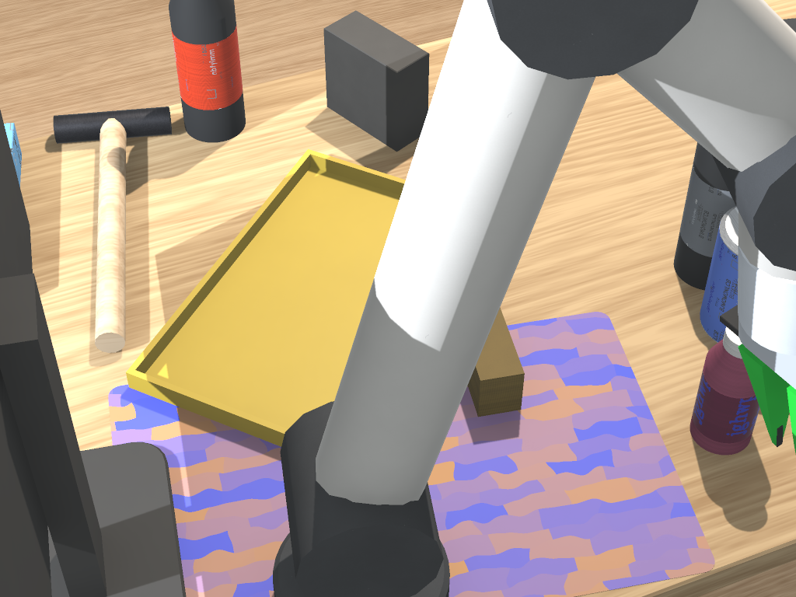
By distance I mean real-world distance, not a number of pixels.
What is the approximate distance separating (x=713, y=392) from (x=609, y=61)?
48.3 centimetres

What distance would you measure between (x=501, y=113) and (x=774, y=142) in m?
0.145

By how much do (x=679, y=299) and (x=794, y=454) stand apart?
0.595 feet

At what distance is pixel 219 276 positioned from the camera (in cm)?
122.8

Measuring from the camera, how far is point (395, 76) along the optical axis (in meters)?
1.295

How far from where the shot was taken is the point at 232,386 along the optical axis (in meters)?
1.146

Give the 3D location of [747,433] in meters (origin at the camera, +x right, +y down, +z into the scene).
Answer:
(0.270, 0.104, 1.090)

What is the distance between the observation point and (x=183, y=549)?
1.040 metres

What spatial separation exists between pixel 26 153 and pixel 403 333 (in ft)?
2.292

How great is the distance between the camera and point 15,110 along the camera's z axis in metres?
2.606

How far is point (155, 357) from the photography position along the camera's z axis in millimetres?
1164

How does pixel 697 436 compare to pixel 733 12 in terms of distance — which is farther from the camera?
pixel 697 436

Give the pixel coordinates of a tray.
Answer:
(277,303)

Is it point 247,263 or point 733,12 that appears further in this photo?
point 247,263

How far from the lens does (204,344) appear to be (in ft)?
3.866

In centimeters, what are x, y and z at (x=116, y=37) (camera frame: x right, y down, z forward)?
(-55.2, -51.2, 276.6)

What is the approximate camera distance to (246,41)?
2758 mm

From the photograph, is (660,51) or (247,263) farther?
(247,263)

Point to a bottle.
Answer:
(724, 400)
